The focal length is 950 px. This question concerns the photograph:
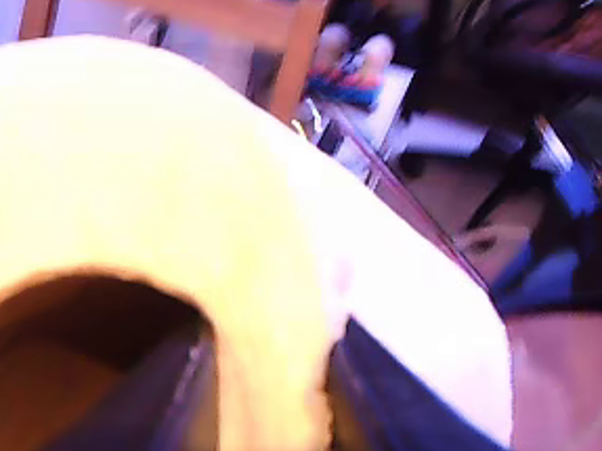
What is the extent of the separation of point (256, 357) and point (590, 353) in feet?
2.404

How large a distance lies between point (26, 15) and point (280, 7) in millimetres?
283

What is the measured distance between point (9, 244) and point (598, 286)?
43.7cm

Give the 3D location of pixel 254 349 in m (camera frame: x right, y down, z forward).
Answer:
(-0.006, 0.015, 0.117)

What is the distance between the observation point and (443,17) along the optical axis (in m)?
2.435

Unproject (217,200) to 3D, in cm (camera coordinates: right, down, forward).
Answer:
(-1.0, -0.3, 11.7)

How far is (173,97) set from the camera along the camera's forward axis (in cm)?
12.3

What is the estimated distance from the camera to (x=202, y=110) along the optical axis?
0.123 metres

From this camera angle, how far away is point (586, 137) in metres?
0.538

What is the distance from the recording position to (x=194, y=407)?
0.109 m

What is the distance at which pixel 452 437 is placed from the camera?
96 millimetres

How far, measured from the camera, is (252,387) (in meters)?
0.118

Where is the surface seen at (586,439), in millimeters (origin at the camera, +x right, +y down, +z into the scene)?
(199, 149, 705)

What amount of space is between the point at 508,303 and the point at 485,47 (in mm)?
1979

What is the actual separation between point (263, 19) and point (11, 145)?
34.09 inches

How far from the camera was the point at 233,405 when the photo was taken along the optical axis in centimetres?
11.9

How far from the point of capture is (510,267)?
0.540 m

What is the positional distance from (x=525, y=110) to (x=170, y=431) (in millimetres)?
2457
